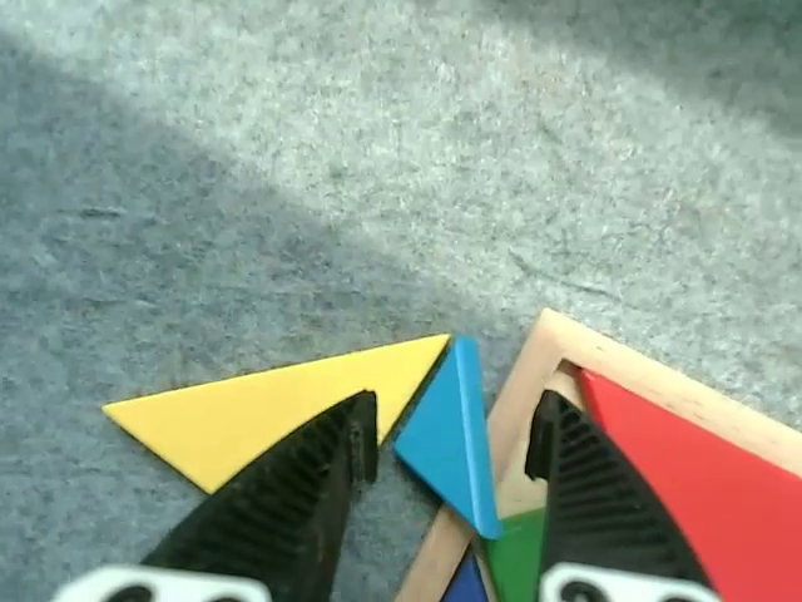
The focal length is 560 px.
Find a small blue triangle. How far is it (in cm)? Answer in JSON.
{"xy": [450, 433], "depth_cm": 13.7}
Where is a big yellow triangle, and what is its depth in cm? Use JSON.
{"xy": [257, 406], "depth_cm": 14.6}
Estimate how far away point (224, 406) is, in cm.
14.7
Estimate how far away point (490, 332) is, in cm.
15.1
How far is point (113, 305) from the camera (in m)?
0.16
